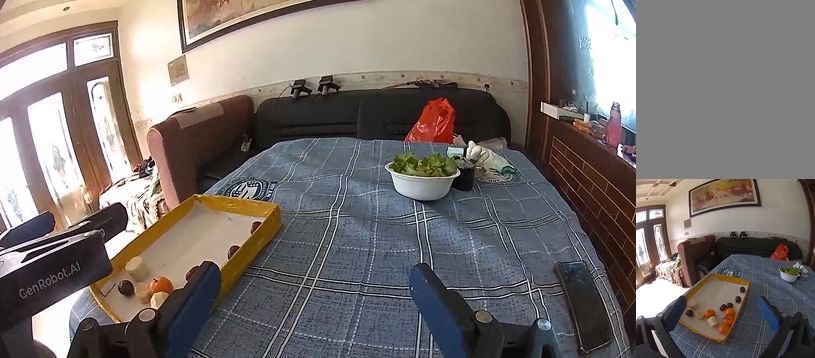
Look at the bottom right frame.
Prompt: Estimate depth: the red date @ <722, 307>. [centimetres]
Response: 30

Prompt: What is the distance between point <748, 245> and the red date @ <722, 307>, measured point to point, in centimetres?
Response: 148

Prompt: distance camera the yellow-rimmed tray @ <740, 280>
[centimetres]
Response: 44

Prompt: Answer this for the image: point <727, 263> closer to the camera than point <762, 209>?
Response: yes

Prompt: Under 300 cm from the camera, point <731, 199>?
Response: yes

